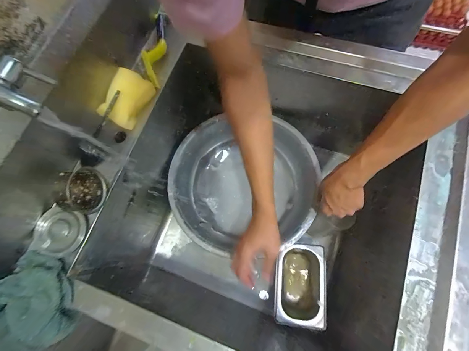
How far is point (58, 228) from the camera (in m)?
0.38
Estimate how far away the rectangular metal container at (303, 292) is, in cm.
58.5
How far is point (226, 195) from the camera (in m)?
0.58
